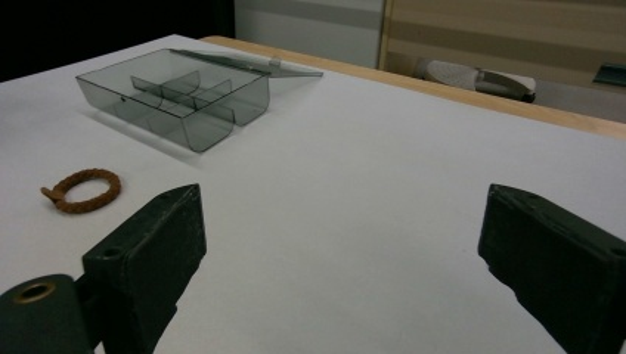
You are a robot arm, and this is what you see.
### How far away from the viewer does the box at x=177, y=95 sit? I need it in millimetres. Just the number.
385

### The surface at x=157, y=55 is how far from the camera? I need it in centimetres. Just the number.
42.5

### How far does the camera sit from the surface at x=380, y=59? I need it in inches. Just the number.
58.0

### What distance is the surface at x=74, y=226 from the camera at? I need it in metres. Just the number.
0.239

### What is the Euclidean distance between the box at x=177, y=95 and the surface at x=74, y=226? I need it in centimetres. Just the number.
20.0

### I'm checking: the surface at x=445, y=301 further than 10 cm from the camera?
yes

